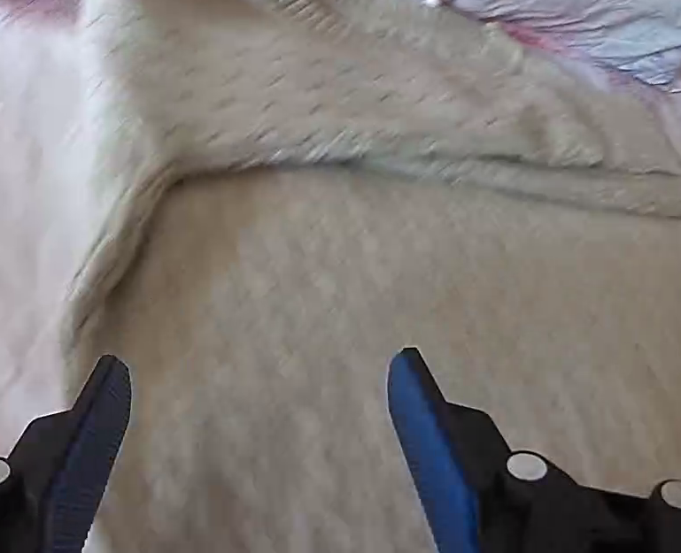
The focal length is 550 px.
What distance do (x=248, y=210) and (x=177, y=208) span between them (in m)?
0.030

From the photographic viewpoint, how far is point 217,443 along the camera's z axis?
0.531 ft

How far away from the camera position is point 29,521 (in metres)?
0.065

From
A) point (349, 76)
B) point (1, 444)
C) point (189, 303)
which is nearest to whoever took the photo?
point (1, 444)

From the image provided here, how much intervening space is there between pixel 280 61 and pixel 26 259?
177mm

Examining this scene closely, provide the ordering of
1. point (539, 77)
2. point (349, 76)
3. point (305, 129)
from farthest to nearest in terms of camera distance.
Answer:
1. point (539, 77)
2. point (349, 76)
3. point (305, 129)

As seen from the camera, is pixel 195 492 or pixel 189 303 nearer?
pixel 195 492

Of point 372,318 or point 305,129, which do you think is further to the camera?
point 305,129

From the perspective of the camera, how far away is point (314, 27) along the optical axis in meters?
0.337

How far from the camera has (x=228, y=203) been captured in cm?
22.4

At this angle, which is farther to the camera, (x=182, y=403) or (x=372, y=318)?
(x=372, y=318)

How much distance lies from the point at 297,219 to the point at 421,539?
0.138 m

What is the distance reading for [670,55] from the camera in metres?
0.530

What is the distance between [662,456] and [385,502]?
0.512 feet

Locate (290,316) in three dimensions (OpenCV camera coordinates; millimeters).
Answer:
(-18, 15, 201)

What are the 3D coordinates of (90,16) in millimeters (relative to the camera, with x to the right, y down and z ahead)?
(-129, -136, 243)

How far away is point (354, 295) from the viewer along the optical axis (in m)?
0.219

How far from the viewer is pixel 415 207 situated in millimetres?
266

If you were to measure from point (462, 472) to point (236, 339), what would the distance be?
119 millimetres

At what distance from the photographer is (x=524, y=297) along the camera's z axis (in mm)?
255

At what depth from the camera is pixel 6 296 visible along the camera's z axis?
6.54 inches

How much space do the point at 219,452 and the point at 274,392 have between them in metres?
0.030

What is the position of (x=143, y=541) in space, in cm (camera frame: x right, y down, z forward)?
(-5.2, 7.6, 13.4)
